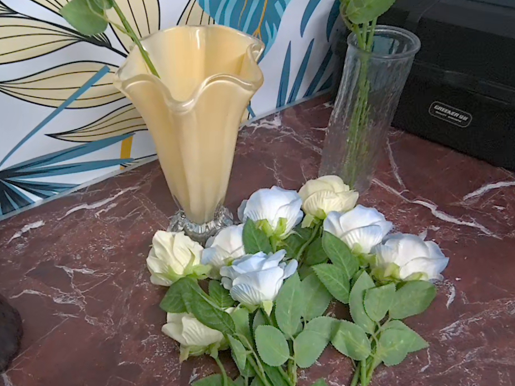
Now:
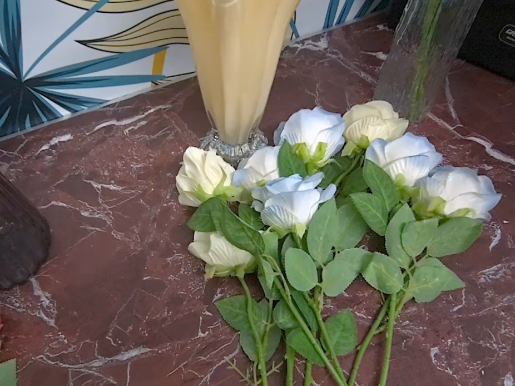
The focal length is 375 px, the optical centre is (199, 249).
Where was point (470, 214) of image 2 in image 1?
[424, 277]
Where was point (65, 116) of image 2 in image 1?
[37, 202]
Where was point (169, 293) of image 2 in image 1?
[145, 378]
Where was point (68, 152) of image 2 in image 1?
[39, 238]
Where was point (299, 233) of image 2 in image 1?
[267, 309]
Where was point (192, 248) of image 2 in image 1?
[166, 329]
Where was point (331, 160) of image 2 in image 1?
[292, 232]
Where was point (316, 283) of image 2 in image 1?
[288, 356]
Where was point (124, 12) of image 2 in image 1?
[91, 107]
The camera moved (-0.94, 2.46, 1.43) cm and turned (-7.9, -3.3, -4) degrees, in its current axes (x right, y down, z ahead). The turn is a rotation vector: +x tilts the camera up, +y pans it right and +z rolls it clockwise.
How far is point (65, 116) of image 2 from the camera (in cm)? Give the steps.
Same point in image 1: (37, 202)
Lens distortion: small, but non-square pixels can throw off triangulation
Estimated depth: about 59.4 cm
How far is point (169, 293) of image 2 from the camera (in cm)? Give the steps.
Same point in image 1: (145, 378)
Lens distortion: small, but non-square pixels can throw off triangulation
Estimated depth: about 40.7 cm
